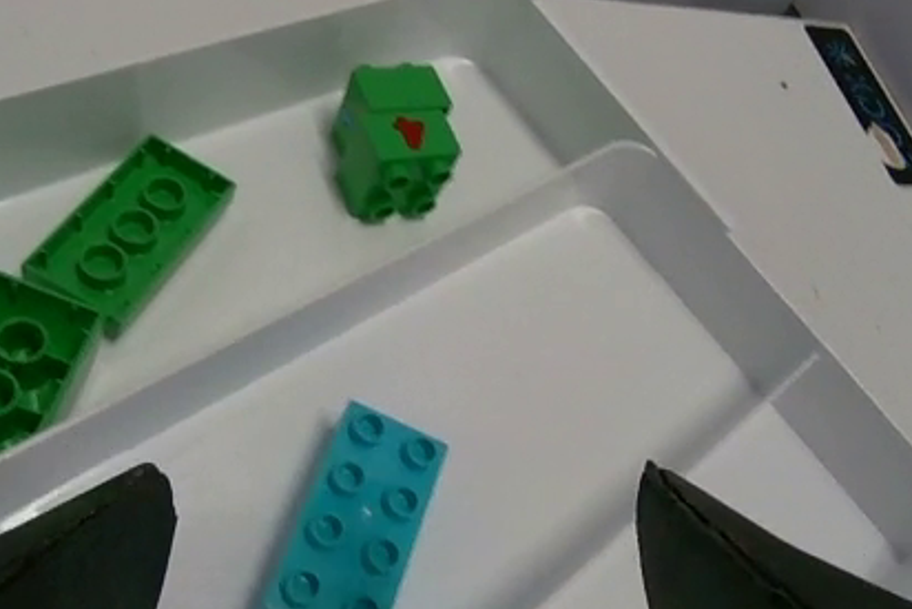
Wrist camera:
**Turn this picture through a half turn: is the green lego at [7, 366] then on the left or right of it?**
right

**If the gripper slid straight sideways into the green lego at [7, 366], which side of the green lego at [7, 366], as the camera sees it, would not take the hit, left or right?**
left

